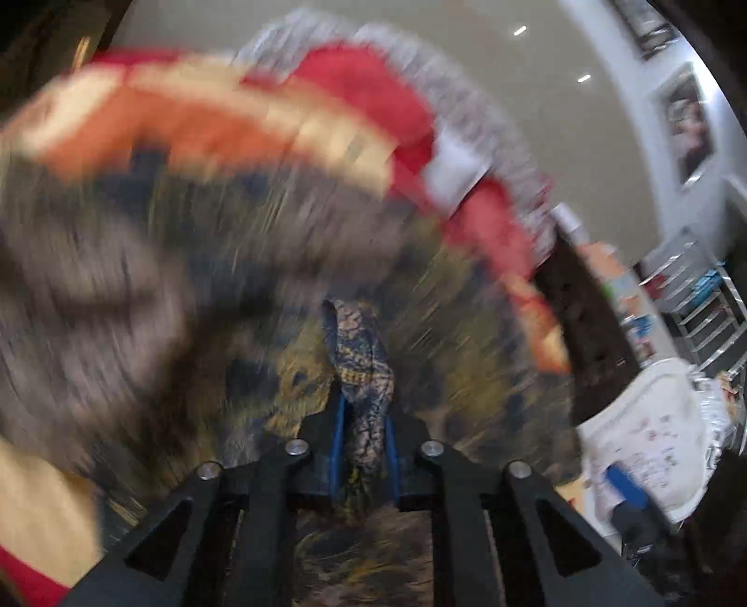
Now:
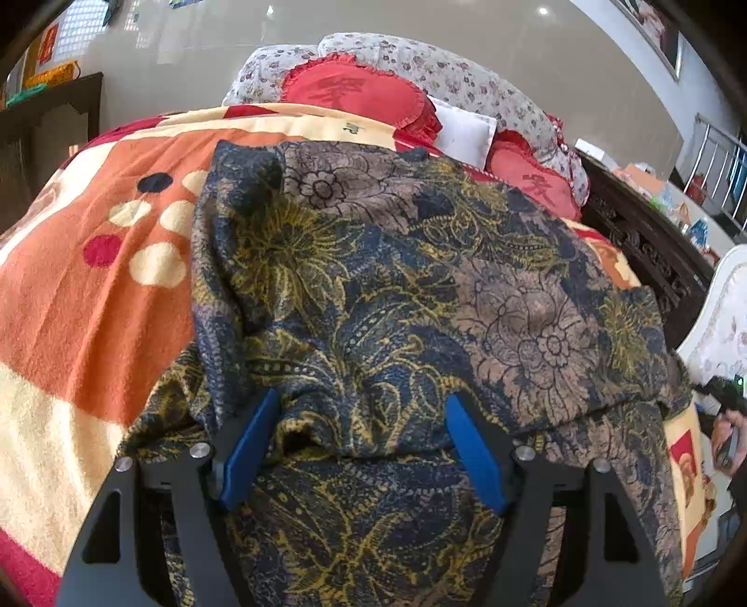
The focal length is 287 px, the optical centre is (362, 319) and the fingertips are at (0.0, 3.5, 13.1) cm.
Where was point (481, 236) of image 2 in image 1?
[437, 304]
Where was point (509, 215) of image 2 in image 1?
[468, 287]
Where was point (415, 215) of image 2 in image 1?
[389, 269]
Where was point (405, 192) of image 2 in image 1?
[390, 246]
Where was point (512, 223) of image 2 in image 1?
[467, 297]
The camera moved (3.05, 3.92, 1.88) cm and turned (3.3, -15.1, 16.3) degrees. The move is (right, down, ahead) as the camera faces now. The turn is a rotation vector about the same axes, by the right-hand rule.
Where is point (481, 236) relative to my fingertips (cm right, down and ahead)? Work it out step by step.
Match in image 1: (437, 304)
Lens distortion: too large to triangulate
Depth by eye: about 21.0 cm
Right of the camera: about 9.5 cm
Down from the camera: about -6.6 cm
From the fingertips = (right, down, depth) - fingertips = (9.5, -6.6, 21.0) - (0.0, 3.5, 13.1) = (9.5, -10.1, 7.9) cm
Between the fingers? no
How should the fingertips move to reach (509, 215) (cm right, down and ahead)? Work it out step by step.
Match in image 1: (468, 287)
Lens distortion: too large to triangulate
Depth by eye: about 22.6 cm
Right of the camera: about 13.5 cm
Down from the camera: about -9.6 cm
From the fingertips = (right, down, depth) - fingertips = (13.5, -9.6, 22.6) - (0.0, 3.5, 13.1) = (13.5, -13.1, 9.5) cm
Between the fingers? no
